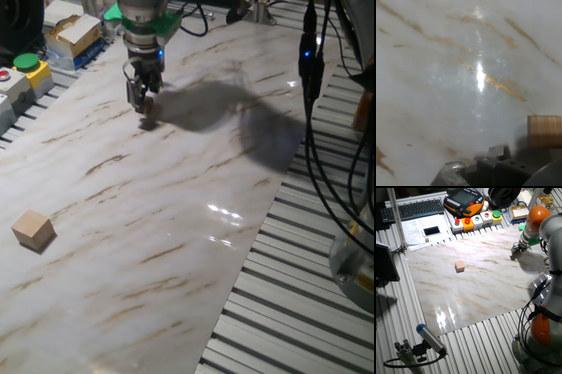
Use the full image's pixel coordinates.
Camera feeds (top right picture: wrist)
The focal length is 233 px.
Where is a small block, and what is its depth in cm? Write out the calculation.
Position in the image: (545, 131)
Opposite edges: (544, 116), (544, 149)
Apparent size = 149 - 116 = 33 px
True size ≈ 3.1 cm
Distance from the camera = focal length · true size / apparent size = 233 · 3.1 / 33 = 21.9 cm
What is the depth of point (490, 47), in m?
0.26
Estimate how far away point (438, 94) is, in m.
0.25
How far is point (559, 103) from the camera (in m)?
0.25
